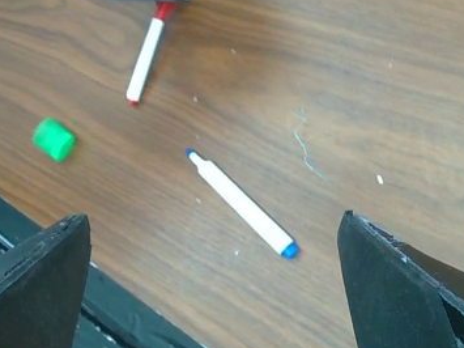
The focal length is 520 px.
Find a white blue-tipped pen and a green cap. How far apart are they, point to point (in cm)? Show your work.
White blue-tipped pen: at (216, 178), depth: about 37.9 cm
Green cap: at (54, 139), depth: about 43.0 cm
Difference across the image: about 13.9 cm
Depth difference = 43.0 - 37.9 = 5.1 cm
Total distance = sqrt(difference across the image^2 + depth difference^2) = sqrt(13.9^2 + 5.1^2) = 14.8 cm
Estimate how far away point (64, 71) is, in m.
0.46
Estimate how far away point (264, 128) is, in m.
0.38
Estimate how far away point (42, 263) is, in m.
0.11
